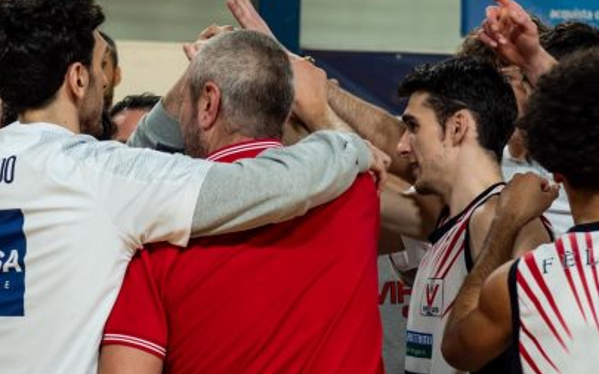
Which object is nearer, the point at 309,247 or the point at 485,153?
the point at 309,247

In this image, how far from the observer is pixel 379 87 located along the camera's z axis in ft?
24.1

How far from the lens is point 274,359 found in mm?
2801

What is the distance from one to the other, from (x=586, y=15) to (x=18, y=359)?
17.8ft

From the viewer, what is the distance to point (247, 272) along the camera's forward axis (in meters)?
2.83

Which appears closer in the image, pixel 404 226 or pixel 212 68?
pixel 212 68

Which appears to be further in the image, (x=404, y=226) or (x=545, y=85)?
(x=404, y=226)

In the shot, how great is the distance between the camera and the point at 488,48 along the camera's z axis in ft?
13.4

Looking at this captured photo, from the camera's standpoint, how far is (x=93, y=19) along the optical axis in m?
3.02

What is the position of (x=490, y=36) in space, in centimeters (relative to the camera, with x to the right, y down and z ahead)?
(50, -40, 355)

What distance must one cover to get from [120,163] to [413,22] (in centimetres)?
812

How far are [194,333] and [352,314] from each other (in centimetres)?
33

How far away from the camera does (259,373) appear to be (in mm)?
2801

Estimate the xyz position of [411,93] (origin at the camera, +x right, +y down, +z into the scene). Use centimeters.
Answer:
(32, -26, 381)

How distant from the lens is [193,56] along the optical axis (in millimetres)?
3157

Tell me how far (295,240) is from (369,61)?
4.59 m

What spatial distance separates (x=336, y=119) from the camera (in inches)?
144

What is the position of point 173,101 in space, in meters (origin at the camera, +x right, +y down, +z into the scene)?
(-0.34, -0.23, 3.66)

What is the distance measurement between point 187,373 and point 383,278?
2302 mm

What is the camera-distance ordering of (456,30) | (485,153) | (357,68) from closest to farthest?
(485,153)
(357,68)
(456,30)

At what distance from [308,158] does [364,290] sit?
0.33 meters

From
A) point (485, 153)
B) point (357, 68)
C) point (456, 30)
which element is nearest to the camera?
point (485, 153)

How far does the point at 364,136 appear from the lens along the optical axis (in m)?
4.34
